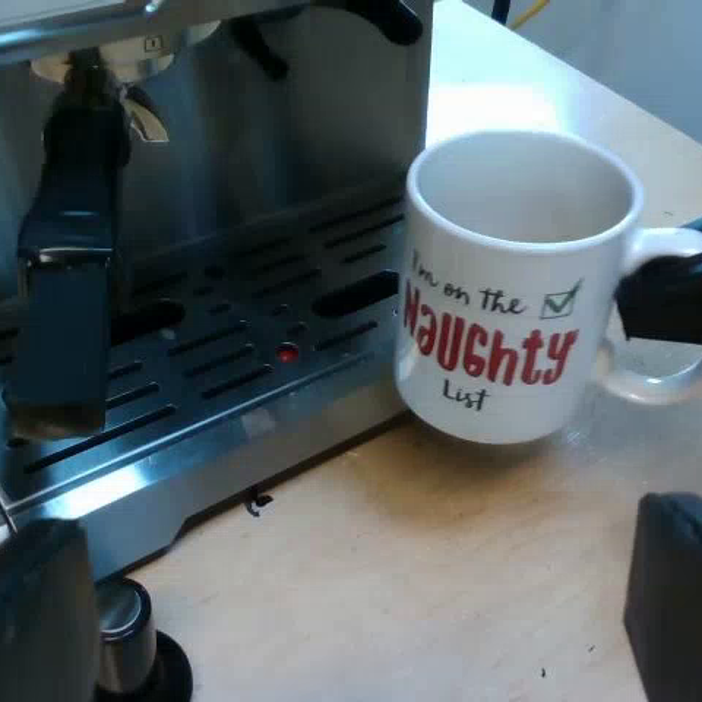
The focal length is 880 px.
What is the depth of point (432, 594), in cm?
39.0
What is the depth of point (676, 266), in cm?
29.7
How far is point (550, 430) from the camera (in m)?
0.354
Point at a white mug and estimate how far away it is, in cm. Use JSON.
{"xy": [499, 318], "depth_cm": 30.2}
